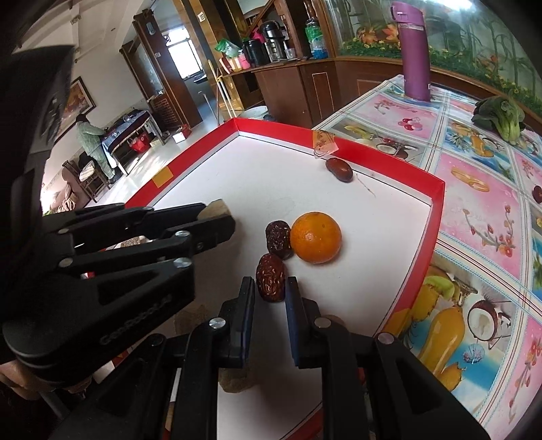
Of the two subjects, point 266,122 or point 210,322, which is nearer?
point 210,322

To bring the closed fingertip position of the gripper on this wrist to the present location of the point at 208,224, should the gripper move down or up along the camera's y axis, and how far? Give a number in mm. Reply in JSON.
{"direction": "up", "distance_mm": 39}

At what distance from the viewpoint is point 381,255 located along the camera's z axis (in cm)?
12.5

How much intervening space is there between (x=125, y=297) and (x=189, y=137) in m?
3.287

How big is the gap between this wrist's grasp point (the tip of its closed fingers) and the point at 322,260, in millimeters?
37

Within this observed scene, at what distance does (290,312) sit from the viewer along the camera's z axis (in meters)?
0.090

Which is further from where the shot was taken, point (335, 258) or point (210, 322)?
point (335, 258)

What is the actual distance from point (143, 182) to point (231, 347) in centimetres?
276.7

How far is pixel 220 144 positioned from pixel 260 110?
1615 millimetres

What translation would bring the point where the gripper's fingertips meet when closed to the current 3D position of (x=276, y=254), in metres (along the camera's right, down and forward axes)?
(0.004, -0.020, 0.005)

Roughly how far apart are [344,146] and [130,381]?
21.5 cm

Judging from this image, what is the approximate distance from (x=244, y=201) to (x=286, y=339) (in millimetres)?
123

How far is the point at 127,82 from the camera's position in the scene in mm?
2839

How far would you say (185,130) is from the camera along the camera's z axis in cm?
285.2

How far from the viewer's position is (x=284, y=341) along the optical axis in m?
0.109

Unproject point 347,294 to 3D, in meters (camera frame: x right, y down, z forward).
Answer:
(0.048, 0.040, 0.116)

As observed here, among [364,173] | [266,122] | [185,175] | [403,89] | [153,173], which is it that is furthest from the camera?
[153,173]

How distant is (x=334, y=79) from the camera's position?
3.479 feet

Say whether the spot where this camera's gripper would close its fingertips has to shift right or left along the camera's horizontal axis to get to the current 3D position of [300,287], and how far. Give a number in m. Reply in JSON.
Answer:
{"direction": "right", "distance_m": 0.019}

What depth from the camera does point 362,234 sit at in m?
0.139

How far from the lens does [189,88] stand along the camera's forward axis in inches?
126.63

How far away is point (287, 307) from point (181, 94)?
370.3 centimetres

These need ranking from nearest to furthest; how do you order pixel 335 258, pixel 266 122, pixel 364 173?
pixel 335 258 → pixel 364 173 → pixel 266 122

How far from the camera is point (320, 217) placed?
0.124 m

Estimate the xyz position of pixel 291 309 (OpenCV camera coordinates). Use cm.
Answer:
(1.0, 3.7, 9.0)

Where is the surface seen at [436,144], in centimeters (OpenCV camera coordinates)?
(21.6, -10.9, 18.7)

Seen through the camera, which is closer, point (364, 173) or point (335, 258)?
point (335, 258)
